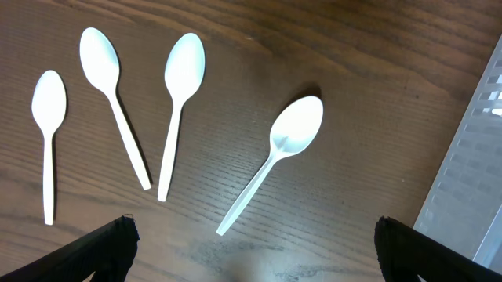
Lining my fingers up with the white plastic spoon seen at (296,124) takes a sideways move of 3.9 cm right.
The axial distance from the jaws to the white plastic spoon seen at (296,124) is 14.1 cm.
